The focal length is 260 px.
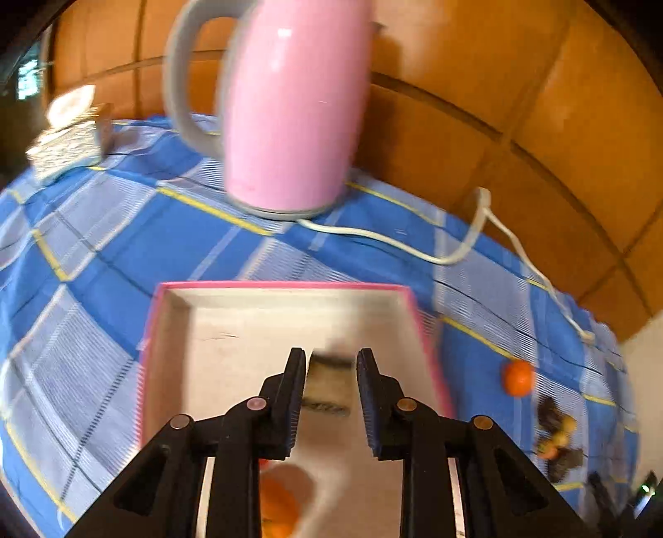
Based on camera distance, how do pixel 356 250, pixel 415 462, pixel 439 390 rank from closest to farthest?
pixel 415 462 → pixel 439 390 → pixel 356 250

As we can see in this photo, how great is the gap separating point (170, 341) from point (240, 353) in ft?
0.167

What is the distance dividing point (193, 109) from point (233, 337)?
19.91 inches

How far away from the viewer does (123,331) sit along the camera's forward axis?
0.484 feet

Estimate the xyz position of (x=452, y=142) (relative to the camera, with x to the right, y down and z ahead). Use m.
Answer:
(0.180, -0.213, 0.296)

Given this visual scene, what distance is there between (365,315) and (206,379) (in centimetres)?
12.8

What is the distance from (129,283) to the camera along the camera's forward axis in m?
0.171

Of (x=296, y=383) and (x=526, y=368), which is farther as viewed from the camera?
(x=526, y=368)

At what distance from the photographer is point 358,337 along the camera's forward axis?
19.2cm

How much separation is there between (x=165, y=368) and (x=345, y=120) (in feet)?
0.785

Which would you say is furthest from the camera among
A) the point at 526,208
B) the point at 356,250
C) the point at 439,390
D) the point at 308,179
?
the point at 526,208

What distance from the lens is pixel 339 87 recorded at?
0.158 metres

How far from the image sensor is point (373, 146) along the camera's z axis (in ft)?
1.120

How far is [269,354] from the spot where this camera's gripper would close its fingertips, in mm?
57

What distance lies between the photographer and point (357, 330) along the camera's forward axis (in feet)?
0.637

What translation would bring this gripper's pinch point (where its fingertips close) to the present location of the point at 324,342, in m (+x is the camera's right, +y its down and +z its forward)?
(-0.004, 0.005, 0.053)

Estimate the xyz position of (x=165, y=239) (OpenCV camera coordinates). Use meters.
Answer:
(-0.157, -0.047, 0.205)

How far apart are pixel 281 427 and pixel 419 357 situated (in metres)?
0.134

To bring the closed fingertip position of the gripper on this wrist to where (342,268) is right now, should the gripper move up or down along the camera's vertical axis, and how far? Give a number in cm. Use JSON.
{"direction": "up", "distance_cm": 5.3}

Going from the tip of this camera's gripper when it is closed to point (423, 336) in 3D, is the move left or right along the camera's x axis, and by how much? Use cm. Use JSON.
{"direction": "right", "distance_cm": 6.9}

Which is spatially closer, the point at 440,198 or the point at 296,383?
the point at 296,383

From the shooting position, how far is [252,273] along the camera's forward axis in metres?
0.206

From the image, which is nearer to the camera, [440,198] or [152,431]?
[152,431]

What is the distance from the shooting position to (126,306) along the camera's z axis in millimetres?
160

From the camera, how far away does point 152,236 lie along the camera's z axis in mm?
203

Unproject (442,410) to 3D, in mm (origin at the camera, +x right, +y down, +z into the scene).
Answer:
(75, 82, 144)

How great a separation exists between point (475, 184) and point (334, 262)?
11.05 inches
